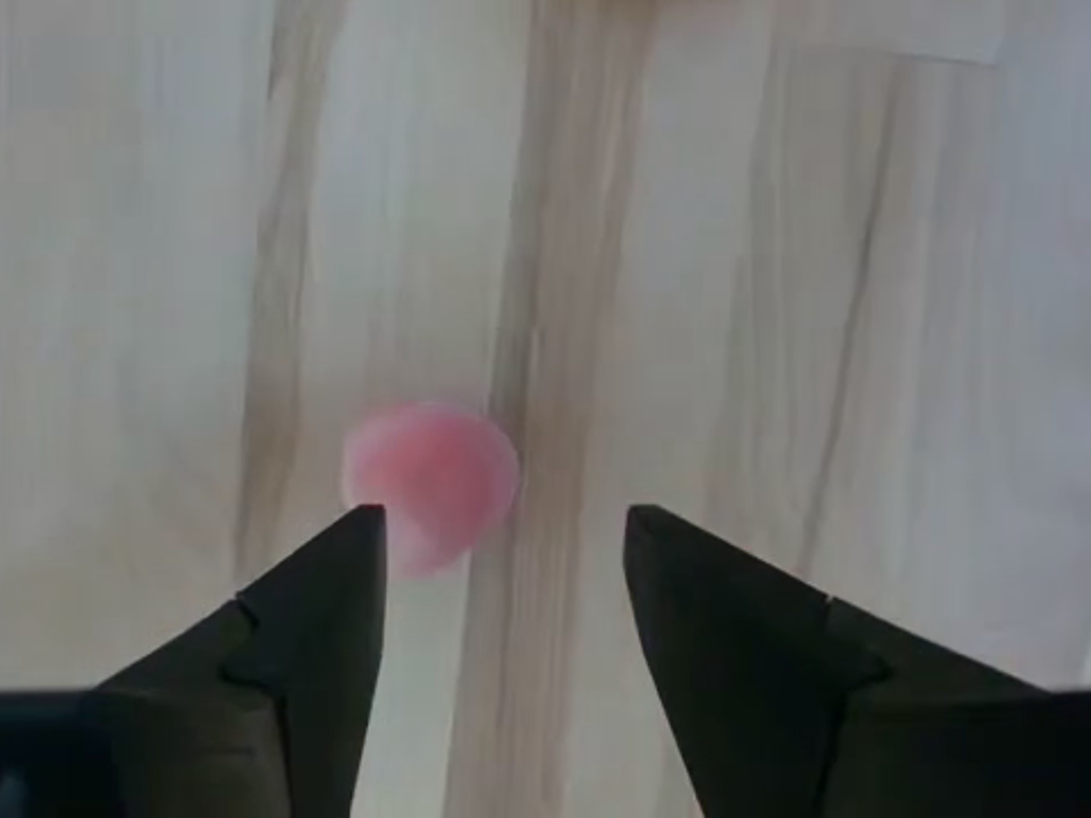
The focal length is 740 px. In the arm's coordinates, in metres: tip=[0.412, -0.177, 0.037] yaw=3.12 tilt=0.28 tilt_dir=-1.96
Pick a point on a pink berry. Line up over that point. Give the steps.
Pink berry: pixel (430, 462)
Going straight down, the gripper lands at: (477, 495)
Offset right in the image ≈ -0.009 m
Offset up in the image ≈ 0.007 m
Image right, in the arm's axes = (cos(yaw), sin(yaw)) = (cos(3.12), sin(3.12)) = (-1.000, 0.022)
Image up, in the arm's axes = (-sin(yaw), cos(yaw)) = (-0.022, -1.000)
Move = offset right · image right + offset up · image up = -0.009 · (-1.000, 0.022) + 0.007 · (-0.022, -1.000) = (0.009, -0.007) m
Target = tip + move = (0.412, -0.177) + (0.009, -0.007) = (0.421, -0.184) m
Length of the move = √(0.009² + (-0.007)²) = 0.011 m
Already lined up (within 0.02 m)? 0.011 < 0.02, so yes
